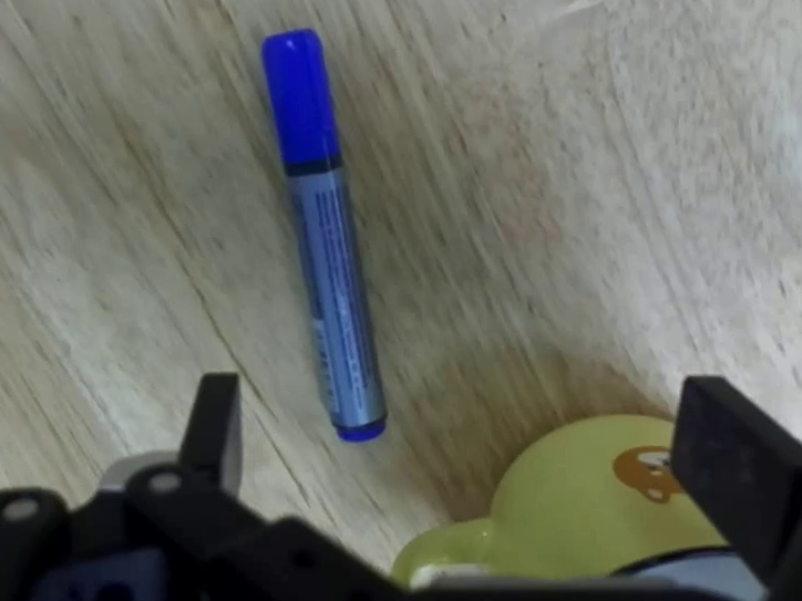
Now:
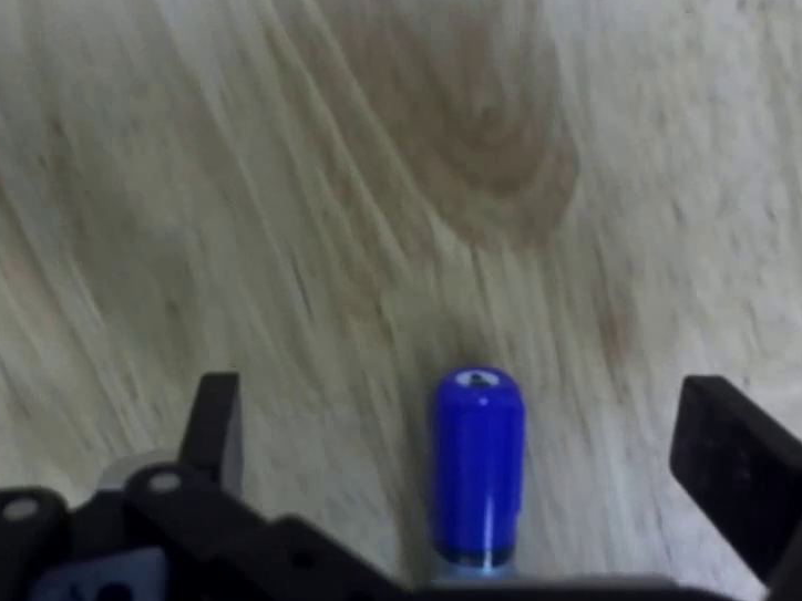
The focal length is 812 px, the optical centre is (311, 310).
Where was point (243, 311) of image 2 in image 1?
[127, 19]
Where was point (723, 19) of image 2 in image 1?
out of view
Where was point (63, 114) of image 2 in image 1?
out of view
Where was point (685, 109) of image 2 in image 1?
out of view
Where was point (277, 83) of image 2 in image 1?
out of view
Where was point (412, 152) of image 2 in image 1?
out of view
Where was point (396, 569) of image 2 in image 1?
[276, 212]
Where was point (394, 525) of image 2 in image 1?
[267, 175]
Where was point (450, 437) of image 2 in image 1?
[274, 78]
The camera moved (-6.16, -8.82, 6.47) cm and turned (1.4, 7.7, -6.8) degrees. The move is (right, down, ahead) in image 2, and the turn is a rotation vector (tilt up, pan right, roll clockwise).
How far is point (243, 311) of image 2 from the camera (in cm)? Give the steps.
Match in image 1: (127, 19)
Lens distortion: small
With the camera's turn undone = (127, 19) rotated by (-1.4, -7.7, 6.8) degrees = (47, 4)
Disparity in y = 4 - 311 = -307 px
Pixels from centre = 4 - 310 = -306 px
Depth = (focal length × move down - pixels from centre × move ahead) / disparity = (812 × (-8.82) - (-306) × 6.47) / (-307) = (-7161.84 - (-1979.82)) / (-307) = -5182.02 / (-307) = 16.9 cm
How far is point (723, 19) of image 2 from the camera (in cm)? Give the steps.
Match in image 1: out of view, so can't triangulate
Depth ≈ 15.4 cm
